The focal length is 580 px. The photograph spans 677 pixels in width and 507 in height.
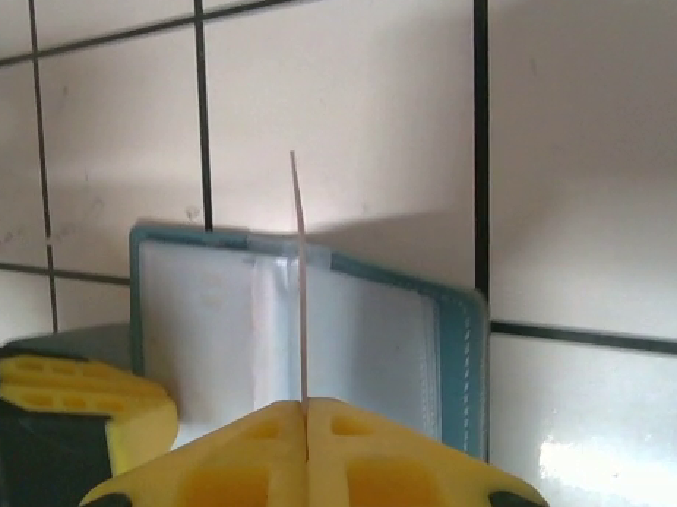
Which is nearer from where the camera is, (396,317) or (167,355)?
(396,317)

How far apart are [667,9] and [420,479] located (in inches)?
4.85

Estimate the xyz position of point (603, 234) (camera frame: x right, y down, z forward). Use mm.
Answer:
(66, -5, 149)

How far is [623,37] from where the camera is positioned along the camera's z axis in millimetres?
139

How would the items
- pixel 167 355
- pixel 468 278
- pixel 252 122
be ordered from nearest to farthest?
pixel 468 278, pixel 252 122, pixel 167 355

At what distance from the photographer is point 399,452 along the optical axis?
74 mm

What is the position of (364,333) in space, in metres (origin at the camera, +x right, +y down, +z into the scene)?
(0.008, 0.024, 0.175)

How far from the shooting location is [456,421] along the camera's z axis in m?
0.17

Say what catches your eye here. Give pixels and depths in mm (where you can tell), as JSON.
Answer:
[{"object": "open wallet", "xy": [382, 332], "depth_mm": 173}, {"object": "single thin card", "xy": [301, 273]}]

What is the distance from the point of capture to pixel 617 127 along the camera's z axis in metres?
0.14

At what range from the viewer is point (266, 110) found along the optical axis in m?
0.19

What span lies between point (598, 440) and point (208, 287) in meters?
0.13

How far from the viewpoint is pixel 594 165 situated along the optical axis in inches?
5.79

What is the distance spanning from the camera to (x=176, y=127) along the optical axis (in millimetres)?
211

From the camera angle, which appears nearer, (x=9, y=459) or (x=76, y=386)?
(x=9, y=459)

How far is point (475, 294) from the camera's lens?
166 millimetres

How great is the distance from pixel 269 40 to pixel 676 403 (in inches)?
6.06

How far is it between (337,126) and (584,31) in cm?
7.2
